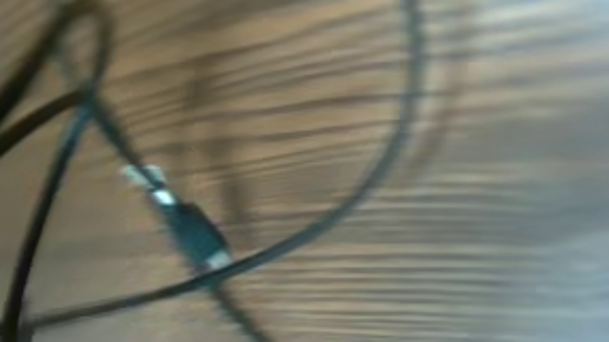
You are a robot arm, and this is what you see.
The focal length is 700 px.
The camera is separated from pixel (236,323) by 0.281 m.
Pixel (30,65) sits 0.306 m from the camera.
Comparing pixel (240,242) with pixel (490,293), the nearer to the camera is pixel (490,293).
Relative to the camera, pixel (411,101) sits at a depth of 0.218 m.
The distance from the camera to pixel (127,1) comes out to 0.267 m.
